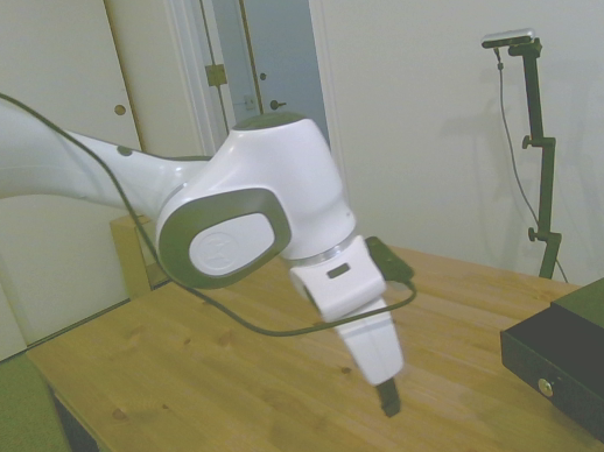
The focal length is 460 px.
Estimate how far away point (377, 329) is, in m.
0.410
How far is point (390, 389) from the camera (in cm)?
48.4
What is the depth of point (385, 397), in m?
0.486
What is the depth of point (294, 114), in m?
0.423
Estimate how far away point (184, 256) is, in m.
0.373
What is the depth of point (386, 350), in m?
0.414
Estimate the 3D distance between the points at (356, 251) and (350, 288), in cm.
4.5
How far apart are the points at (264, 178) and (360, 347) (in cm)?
17.2
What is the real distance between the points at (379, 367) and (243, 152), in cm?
22.9
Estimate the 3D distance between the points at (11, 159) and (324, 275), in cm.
27.1
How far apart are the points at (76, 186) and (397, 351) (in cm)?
33.7
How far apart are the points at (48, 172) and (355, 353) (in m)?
0.317
